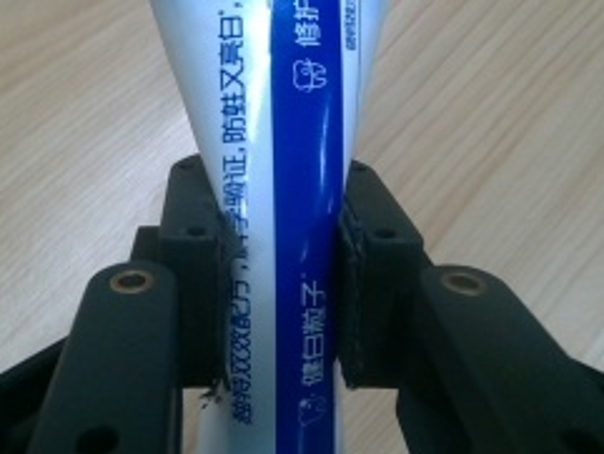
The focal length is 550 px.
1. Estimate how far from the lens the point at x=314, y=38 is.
I'd estimate 8.0 cm.
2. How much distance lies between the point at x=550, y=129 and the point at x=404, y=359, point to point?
Straight line: 18.3 cm.
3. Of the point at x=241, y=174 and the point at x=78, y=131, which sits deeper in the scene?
The point at x=78, y=131 sits farther back.
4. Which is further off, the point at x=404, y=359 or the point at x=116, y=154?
It would be the point at x=116, y=154.
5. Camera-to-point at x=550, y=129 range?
Around 23.5 cm.
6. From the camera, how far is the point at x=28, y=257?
18.3 cm.
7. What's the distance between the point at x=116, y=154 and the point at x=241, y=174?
Close to 13.0 cm.
